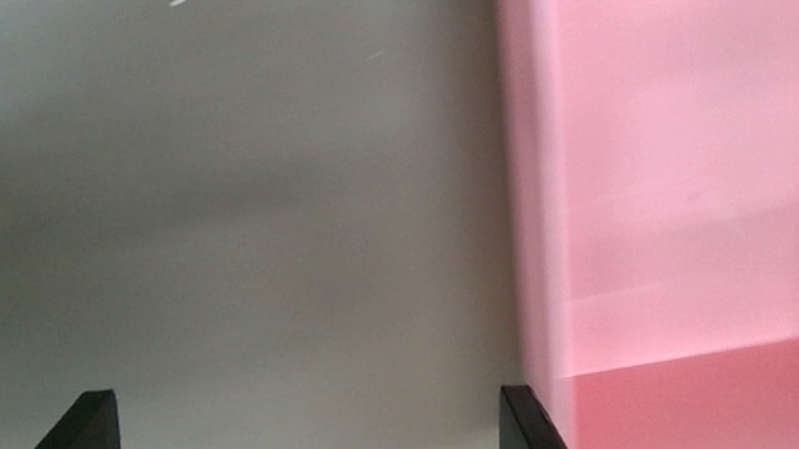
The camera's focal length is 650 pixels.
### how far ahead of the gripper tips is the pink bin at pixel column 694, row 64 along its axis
9.1 inches

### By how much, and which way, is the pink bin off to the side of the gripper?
8.6 inches to the right

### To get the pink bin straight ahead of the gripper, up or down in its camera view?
up

